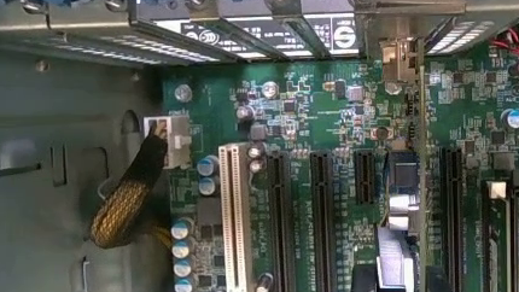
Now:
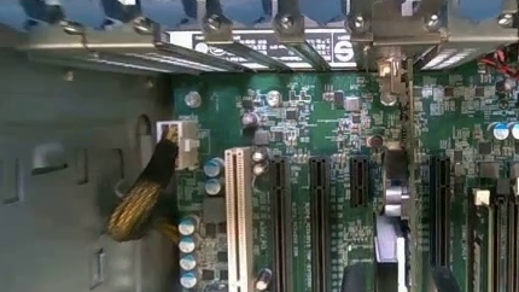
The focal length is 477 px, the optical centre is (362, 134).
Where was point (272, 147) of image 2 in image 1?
[269, 142]
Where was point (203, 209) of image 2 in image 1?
[197, 210]
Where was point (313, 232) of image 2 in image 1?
[316, 232]
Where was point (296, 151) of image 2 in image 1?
[295, 146]
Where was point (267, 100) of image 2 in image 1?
[263, 92]
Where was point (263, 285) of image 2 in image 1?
[264, 290]
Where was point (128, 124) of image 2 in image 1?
[113, 121]
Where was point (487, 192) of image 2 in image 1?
[502, 184]
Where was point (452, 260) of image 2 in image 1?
[465, 258]
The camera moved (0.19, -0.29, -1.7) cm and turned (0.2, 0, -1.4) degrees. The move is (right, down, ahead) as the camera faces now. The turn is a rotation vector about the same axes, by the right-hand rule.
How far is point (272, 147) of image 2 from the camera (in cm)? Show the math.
Same point in image 1: (269, 142)
Lens distortion: small
Without the rotation = (269, 142) rotated by (-0.2, 0, 1.4) degrees = (269, 141)
Shift in y = 141 - 147 = -6 px, too small to triangulate
Depth ≈ 24.4 cm
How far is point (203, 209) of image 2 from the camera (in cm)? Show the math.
Same point in image 1: (197, 210)
Lens distortion: small
Without the rotation = (197, 210) rotated by (-0.2, 0, 1.4) degrees = (195, 208)
Shift in x = 195 - 203 = -8 px, too small to triangulate
Depth ≈ 24.2 cm
